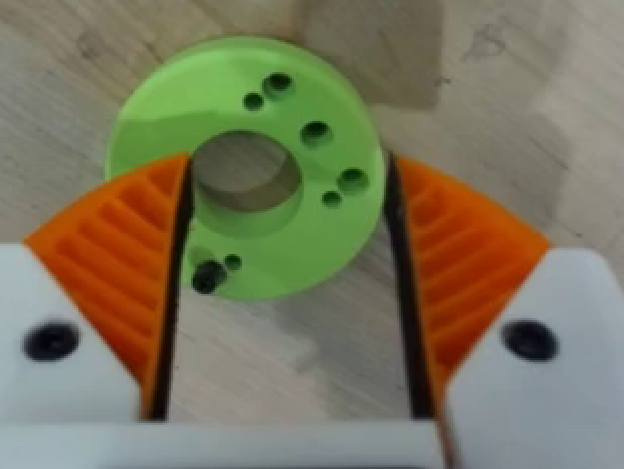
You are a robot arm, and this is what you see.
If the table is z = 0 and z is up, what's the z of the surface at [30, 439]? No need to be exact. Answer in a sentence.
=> It's 17 cm up.
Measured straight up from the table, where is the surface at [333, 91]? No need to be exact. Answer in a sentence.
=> Its height is 2 cm.
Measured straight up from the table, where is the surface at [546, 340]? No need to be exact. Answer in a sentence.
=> It's 15 cm up.
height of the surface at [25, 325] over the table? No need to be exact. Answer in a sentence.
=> Its height is 15 cm.
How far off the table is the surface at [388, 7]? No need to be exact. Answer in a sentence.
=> Its height is 0 cm.
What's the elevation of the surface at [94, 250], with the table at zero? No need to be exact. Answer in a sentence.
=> It's 13 cm up.
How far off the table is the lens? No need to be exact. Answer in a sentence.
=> It's 23 cm up.
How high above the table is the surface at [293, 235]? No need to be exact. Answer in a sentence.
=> It's 2 cm up.
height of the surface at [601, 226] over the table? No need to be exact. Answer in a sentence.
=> Its height is 0 cm.
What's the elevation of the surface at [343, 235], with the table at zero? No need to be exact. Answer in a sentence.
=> It's 2 cm up.
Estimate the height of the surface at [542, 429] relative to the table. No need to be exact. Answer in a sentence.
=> Its height is 16 cm.
